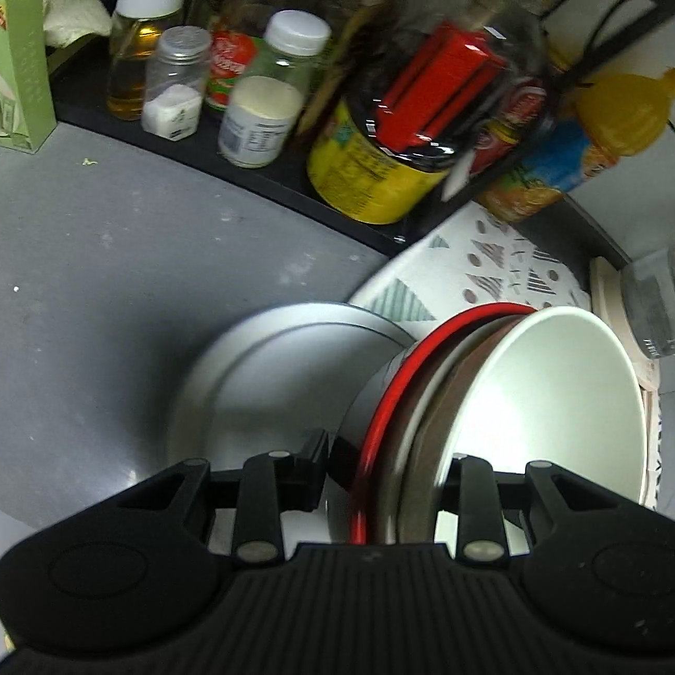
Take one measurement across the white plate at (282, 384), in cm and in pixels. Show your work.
Actual span ≈ 8.8 cm
Opposite edges: (219, 338), (324, 428)
Span in the image = sqrt((324 - 219)^2 + (428 - 338)^2) = 138 px
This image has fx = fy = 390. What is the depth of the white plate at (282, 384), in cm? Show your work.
Distance = focal length * actual span / span in the image = 390 * 8.8 / 138 = 24.9 cm
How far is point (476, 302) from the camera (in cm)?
37.3
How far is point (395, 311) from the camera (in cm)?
32.5
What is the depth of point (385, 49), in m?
0.203
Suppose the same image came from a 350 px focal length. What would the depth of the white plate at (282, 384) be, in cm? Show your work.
Distance = focal length * actual span / span in the image = 350 * 8.8 / 138 = 22.3 cm
